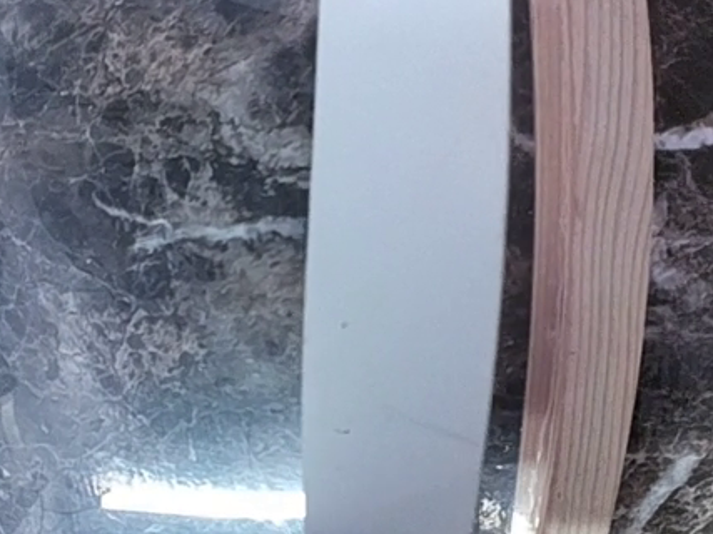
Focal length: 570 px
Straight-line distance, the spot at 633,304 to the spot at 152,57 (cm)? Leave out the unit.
12.2

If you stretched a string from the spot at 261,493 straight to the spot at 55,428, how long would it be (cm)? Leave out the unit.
7.3

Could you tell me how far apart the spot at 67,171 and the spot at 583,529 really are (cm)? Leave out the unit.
15.6

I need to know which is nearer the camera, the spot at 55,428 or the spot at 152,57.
spot at 152,57

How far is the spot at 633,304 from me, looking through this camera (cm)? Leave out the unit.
9.4

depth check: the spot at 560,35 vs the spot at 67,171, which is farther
spot at 67,171

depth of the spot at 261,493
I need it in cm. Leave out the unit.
14.2

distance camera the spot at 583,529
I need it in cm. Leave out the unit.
10.2

